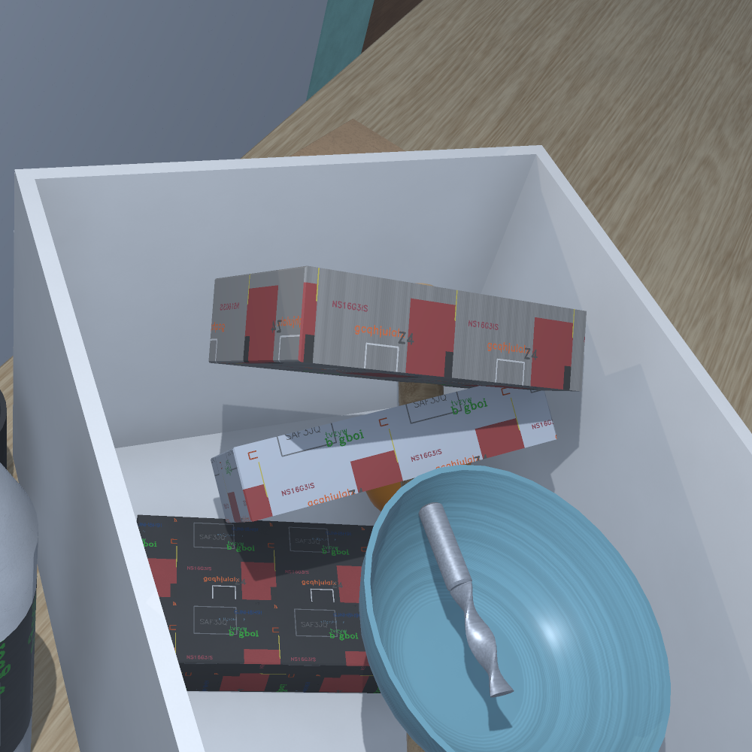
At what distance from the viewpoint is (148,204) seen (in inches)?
23.35

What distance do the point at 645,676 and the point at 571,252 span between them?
235 mm

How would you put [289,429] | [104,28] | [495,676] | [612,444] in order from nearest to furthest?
[495,676], [612,444], [289,429], [104,28]

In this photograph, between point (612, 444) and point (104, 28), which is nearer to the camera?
point (612, 444)

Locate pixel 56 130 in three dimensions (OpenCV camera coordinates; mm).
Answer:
(-356, -273, 1287)

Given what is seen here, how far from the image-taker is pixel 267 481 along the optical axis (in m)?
0.576

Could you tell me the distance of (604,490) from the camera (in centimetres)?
64.9

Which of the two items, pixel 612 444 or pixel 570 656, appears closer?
pixel 570 656

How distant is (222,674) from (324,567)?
8.6 centimetres

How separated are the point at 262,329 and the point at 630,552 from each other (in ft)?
0.820

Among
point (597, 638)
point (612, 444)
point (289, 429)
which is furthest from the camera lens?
point (289, 429)

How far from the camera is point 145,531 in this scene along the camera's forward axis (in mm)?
654

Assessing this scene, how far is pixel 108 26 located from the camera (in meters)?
1.281

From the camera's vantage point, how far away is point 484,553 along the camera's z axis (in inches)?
23.28

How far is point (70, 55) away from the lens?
123.8cm

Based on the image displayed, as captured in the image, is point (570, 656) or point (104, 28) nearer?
point (570, 656)

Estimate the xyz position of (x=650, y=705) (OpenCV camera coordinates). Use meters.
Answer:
(0.129, 0.155, 0.544)

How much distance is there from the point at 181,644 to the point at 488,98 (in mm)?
695

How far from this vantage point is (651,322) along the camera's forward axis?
0.593 metres

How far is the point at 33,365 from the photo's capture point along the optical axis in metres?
0.579

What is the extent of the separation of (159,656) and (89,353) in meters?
0.295

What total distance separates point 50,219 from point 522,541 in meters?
0.289

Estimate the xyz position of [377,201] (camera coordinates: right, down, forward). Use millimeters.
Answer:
(1, -99, 652)
